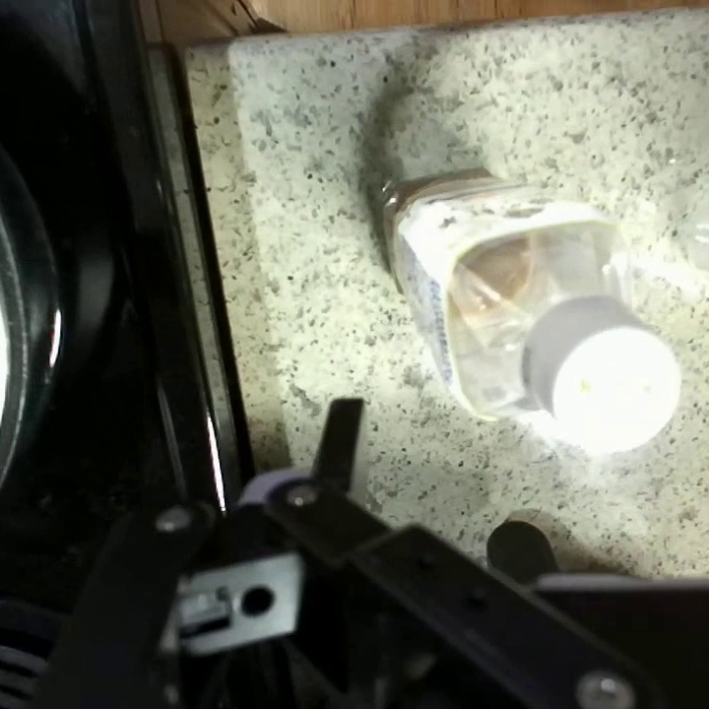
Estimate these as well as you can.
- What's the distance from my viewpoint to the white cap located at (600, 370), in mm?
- That's 155 mm.
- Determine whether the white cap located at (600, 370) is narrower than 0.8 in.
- No.
